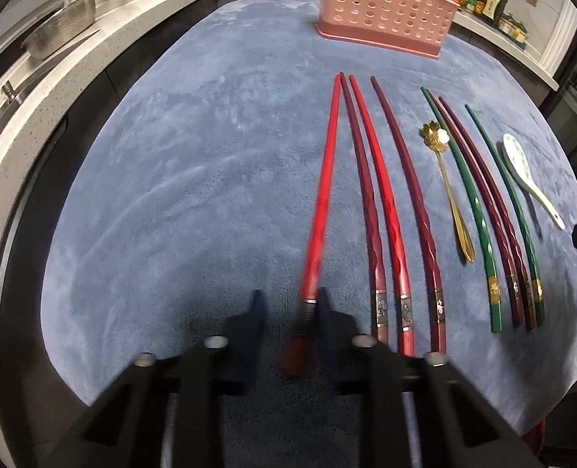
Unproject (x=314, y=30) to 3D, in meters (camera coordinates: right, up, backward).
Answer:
(0.035, 0.281, -0.248)

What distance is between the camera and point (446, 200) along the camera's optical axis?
0.483 feet

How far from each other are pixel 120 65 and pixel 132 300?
35.5cm

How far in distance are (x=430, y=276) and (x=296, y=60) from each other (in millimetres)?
238

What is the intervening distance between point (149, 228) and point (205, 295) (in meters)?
0.059

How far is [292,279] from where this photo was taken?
12.8 centimetres

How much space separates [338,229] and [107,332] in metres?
0.160

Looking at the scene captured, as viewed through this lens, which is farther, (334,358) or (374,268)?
(374,268)

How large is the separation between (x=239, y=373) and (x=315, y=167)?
12.9cm

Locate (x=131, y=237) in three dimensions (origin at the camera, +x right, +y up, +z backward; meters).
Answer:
(-0.103, -0.002, -0.136)

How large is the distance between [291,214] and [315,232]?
0.058ft

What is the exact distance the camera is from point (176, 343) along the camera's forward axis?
0.114 m

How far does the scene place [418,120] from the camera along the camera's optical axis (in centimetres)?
17.7

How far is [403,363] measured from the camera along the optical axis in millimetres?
65

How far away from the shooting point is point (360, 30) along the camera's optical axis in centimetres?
22.0

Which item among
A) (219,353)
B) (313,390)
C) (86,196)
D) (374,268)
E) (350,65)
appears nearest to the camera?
(219,353)

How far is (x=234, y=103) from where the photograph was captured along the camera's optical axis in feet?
0.592

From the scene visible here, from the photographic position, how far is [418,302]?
0.122 metres

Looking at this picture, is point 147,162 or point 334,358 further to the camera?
point 147,162

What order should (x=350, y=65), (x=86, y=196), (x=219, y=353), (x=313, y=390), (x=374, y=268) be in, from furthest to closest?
1. (x=350, y=65)
2. (x=86, y=196)
3. (x=374, y=268)
4. (x=313, y=390)
5. (x=219, y=353)

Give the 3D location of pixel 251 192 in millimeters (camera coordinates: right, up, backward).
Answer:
(-22, 26, -147)

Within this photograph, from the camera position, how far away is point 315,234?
13.7 centimetres
